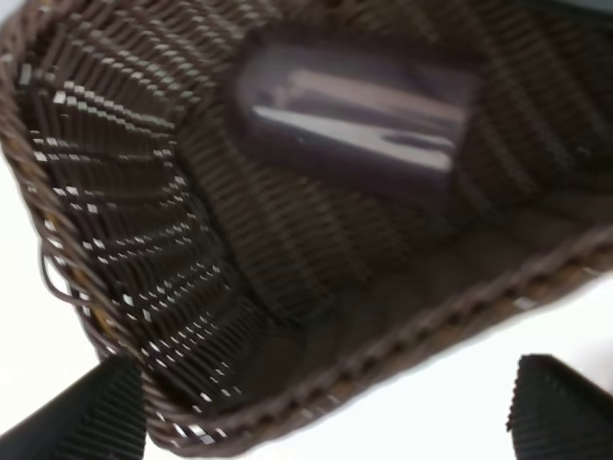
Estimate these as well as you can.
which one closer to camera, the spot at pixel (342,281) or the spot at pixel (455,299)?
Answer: spot at pixel (455,299)
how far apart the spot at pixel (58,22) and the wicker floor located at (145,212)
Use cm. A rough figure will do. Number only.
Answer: 9
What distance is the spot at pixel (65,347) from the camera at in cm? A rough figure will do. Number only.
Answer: 33
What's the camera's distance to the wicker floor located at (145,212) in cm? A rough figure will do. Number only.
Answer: 27
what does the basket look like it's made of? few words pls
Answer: Brown wicker or rattan-style weave
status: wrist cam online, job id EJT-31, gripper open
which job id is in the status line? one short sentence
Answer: The job id is EJT-31.
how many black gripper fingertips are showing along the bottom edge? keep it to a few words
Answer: Two fingertips
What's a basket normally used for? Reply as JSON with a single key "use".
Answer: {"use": "holding or carrying items"}
